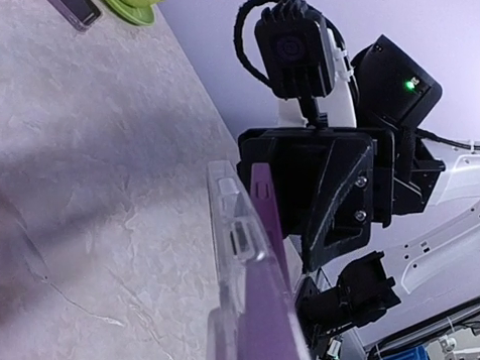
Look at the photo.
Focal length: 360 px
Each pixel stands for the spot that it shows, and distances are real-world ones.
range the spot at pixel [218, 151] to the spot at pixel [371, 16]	40.6 centimetres
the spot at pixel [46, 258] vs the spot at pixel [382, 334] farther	the spot at pixel [382, 334]
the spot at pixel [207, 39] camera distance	72.8 centimetres
